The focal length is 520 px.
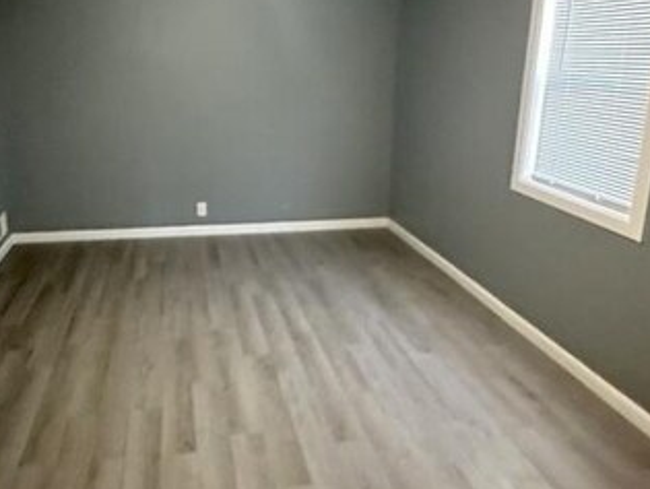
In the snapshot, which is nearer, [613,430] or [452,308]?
[613,430]

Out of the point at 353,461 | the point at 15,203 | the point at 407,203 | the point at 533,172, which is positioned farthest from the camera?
the point at 407,203

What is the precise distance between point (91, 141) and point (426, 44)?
2886mm

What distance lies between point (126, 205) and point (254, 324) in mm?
1865

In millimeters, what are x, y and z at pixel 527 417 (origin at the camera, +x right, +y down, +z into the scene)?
(864, 759, 2821)

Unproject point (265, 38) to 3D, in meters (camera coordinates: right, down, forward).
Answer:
(-0.53, -1.77, 4.28)

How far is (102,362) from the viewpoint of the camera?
111 inches

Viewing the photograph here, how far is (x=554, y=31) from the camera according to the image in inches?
123

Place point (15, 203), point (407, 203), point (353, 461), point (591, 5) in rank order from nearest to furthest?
point (353, 461) < point (591, 5) < point (15, 203) < point (407, 203)

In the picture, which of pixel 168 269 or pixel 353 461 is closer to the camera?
pixel 353 461

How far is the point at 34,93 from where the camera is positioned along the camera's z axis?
380 centimetres

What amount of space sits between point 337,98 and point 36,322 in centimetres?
309

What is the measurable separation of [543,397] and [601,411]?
229 millimetres

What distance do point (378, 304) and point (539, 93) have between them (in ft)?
5.30

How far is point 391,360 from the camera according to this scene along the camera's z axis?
124 inches

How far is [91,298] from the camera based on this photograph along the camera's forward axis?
3.46 metres

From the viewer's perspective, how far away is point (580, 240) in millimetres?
3047

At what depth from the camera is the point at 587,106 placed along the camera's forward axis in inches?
116

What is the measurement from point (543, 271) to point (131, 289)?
258 cm

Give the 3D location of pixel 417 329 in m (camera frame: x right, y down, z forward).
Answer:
(0.50, 0.48, 3.51)

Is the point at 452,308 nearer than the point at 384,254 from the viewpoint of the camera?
Yes

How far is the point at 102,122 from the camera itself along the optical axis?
4.07m

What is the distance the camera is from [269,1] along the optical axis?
4196mm
